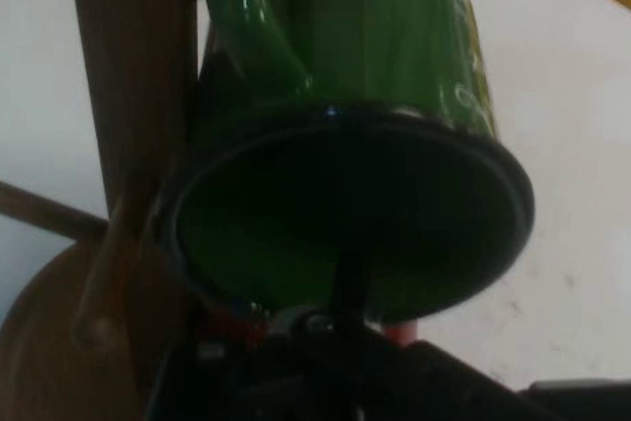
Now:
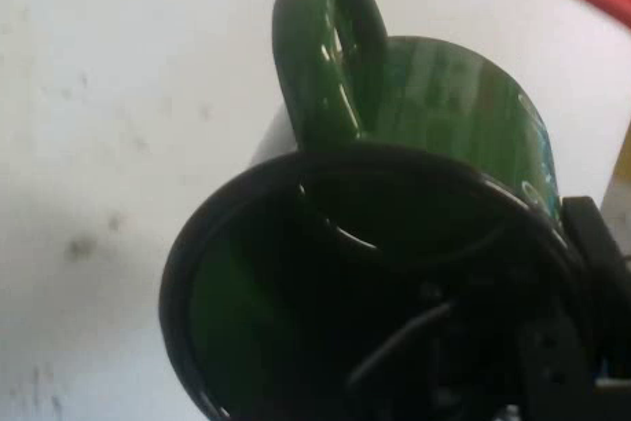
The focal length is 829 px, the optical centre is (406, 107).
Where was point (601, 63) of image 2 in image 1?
out of view
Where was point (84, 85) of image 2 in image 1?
hidden
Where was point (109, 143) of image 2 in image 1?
[493, 306]
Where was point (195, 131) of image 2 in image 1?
[568, 303]
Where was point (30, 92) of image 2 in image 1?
hidden
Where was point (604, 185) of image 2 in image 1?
out of view
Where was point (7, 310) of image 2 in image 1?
out of view
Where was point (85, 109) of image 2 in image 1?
hidden
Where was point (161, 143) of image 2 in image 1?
[538, 312]
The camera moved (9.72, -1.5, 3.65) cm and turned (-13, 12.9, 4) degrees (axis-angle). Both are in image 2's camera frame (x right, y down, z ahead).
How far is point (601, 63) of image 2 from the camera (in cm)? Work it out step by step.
Match in image 1: out of view, so can't triangulate
Depth by eye: about 55.8 cm
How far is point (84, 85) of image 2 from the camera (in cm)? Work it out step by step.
Match in image 1: hidden, so can't triangulate
Depth by eye: about 43.0 cm
